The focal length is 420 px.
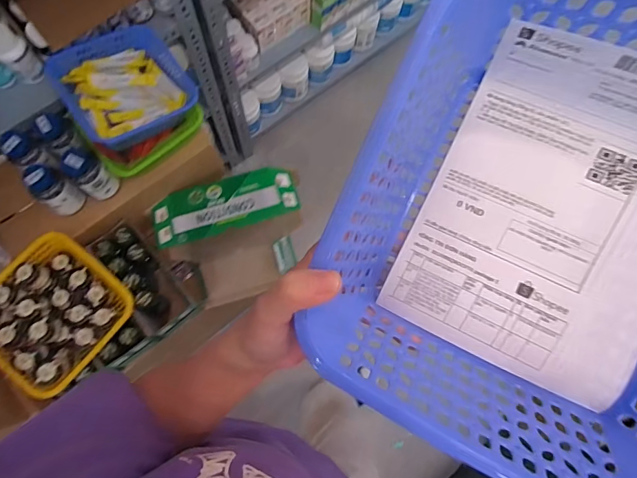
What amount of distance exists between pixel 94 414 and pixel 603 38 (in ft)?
1.272

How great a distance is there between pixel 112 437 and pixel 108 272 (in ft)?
1.781

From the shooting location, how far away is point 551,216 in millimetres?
258

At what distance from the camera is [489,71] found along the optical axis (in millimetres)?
258

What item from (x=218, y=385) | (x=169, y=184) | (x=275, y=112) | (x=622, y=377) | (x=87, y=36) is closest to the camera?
(x=622, y=377)

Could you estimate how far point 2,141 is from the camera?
2.285ft

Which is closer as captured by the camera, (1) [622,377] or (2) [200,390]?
(1) [622,377]

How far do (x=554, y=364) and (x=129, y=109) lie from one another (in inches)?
29.21

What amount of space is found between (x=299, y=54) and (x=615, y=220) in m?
1.219

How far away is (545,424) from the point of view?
0.246m

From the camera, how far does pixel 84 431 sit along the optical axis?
11.00 inches

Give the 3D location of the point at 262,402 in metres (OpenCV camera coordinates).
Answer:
(-0.180, 0.523, 1.332)

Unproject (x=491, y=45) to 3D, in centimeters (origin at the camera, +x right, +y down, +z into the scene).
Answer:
(9.6, -10.8, 23.8)

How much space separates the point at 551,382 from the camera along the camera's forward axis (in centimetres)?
26.2

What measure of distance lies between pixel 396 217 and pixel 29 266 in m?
0.715

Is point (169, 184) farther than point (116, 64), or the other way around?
point (169, 184)

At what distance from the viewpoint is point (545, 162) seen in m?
0.258

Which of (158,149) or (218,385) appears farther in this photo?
(158,149)

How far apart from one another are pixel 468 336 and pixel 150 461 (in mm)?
221

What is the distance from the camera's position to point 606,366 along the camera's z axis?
0.252 metres

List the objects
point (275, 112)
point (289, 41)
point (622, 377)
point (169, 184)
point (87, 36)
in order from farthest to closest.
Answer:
point (275, 112) > point (289, 41) > point (169, 184) > point (87, 36) > point (622, 377)

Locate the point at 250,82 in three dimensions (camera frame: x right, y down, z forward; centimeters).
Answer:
(-19.2, -43.8, 116.4)

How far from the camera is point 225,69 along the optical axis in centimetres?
101.7
